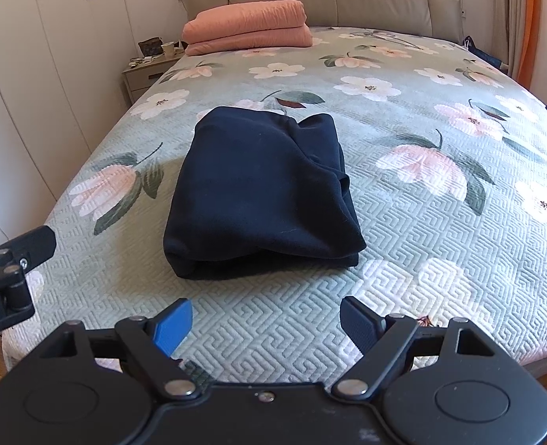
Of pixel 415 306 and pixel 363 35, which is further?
pixel 363 35

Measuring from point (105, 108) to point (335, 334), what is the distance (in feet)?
6.004

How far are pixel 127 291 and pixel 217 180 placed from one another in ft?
0.589

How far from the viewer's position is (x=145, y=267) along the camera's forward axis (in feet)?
1.167

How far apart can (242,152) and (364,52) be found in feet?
3.466

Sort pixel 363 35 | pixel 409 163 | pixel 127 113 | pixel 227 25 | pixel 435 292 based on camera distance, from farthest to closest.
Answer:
pixel 363 35 > pixel 227 25 > pixel 127 113 > pixel 409 163 > pixel 435 292

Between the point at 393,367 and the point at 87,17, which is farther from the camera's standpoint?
the point at 87,17

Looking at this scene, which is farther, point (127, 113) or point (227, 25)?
point (227, 25)

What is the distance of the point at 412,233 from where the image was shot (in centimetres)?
37.5

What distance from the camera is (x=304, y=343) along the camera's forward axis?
27.6cm

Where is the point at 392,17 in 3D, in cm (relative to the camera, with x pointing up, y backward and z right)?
(130.2, -142.9, 75.9)

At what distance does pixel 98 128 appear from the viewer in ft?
4.779

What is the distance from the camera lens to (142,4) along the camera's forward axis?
5.089ft

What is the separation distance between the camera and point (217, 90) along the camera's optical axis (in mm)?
811

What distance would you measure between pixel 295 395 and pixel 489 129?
83.1 centimetres

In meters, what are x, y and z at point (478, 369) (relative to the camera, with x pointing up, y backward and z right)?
(-0.036, -0.054, 0.052)

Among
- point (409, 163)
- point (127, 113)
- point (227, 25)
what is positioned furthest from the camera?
point (227, 25)

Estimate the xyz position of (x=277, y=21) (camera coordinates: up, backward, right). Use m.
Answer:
(0.901, -1.104, 0.023)

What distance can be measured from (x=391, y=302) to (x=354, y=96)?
59.0 centimetres

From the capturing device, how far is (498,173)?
0.470 metres

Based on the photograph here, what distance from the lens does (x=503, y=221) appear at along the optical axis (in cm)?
38.4

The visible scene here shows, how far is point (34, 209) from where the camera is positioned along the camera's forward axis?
991 mm

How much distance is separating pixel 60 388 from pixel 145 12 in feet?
7.805
